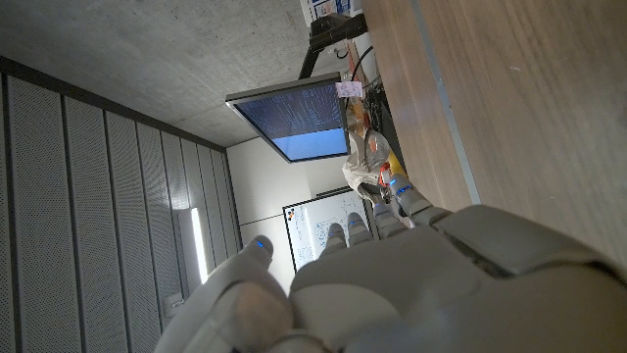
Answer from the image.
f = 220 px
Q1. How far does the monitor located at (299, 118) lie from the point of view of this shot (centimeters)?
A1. 82.8 centimeters

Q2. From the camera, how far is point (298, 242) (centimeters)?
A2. 211.9 centimeters

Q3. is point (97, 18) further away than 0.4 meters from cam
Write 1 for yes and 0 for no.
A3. 1

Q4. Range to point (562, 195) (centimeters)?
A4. 13.6 centimeters

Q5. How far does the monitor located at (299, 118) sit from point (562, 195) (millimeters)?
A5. 765 millimeters

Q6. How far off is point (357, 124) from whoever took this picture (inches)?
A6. 63.9 inches

